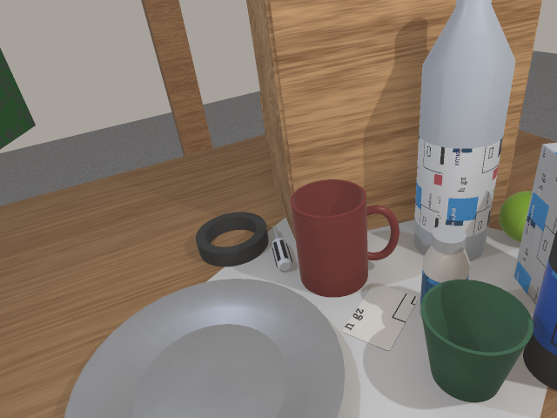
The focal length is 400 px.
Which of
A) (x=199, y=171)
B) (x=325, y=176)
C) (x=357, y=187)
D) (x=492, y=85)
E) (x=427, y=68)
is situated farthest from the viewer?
(x=199, y=171)

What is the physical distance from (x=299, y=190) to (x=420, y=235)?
0.170 m

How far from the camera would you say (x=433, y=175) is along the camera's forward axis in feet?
1.507

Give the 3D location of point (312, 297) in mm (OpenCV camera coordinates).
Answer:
(40, 106, 486)

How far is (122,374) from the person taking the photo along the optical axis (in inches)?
16.31

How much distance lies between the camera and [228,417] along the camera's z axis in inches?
14.37

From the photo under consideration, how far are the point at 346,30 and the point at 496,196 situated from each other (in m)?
0.346

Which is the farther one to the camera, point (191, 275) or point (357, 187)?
point (191, 275)

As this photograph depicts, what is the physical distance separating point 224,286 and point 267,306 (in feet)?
0.207

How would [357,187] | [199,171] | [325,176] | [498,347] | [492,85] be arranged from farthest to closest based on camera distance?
[199,171] > [325,176] > [357,187] > [492,85] > [498,347]

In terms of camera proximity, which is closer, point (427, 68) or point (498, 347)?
point (498, 347)

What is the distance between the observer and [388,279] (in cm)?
49.6

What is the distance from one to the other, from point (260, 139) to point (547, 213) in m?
0.660

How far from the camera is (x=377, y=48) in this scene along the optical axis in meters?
0.462

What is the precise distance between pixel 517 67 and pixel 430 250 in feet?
0.945

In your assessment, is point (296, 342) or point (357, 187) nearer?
point (296, 342)

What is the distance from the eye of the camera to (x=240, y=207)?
0.693 m

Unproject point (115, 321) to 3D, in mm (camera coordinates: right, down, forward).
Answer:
(-200, 138, 495)

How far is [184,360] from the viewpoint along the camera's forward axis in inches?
16.75

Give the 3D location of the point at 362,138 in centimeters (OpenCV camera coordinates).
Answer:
(10.7, -8.9, 51.4)

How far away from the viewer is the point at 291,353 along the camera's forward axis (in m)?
0.412

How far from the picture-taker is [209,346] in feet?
1.437

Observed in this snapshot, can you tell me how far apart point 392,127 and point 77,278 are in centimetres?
48.5
